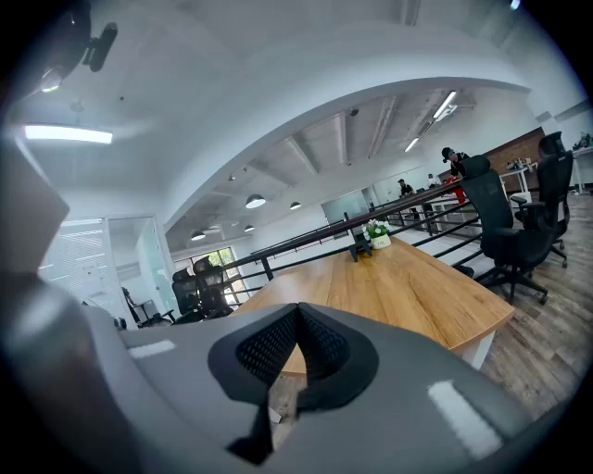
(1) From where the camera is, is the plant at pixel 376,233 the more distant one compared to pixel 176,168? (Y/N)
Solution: N
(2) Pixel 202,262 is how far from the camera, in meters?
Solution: roughly 1.424 meters
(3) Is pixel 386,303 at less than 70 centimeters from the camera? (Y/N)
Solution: Y
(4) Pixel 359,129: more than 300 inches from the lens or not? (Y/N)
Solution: N
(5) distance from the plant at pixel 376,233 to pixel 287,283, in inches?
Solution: roughly 25.8 inches
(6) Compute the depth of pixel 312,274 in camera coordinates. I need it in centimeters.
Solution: roughly 89.8 centimeters
